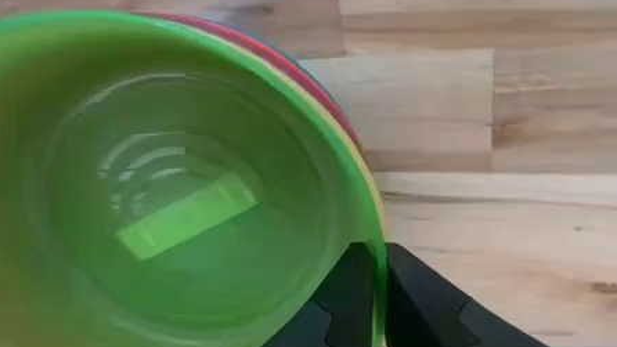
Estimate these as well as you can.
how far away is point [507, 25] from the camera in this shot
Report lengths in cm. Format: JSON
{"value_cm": 13.4}
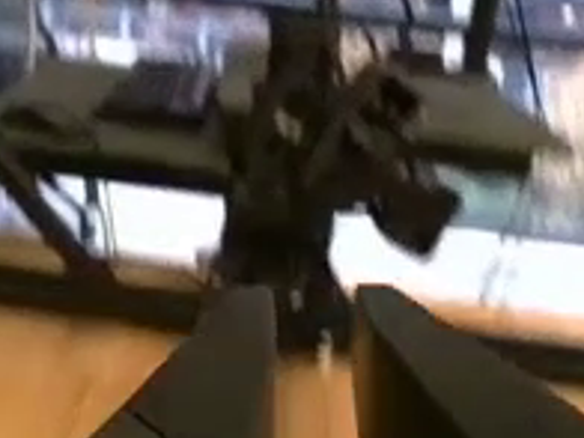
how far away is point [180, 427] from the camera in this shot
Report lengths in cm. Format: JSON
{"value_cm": 7.1}
